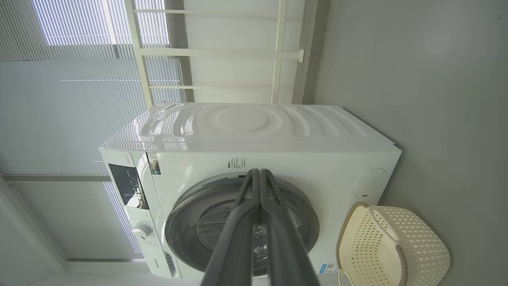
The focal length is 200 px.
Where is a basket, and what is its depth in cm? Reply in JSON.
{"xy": [406, 242], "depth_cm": 37.7}
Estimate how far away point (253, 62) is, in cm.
111.2
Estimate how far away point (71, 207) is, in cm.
171.3
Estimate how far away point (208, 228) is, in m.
0.58
